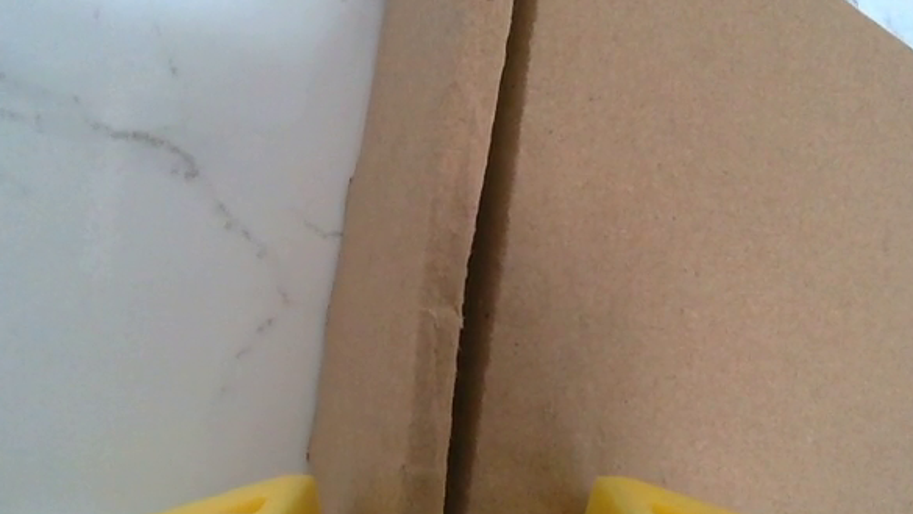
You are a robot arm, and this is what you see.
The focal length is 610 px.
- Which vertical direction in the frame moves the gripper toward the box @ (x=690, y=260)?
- Up.
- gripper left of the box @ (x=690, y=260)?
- Yes.
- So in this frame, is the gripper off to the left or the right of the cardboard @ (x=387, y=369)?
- Right.
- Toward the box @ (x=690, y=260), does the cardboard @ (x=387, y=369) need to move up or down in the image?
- Up.
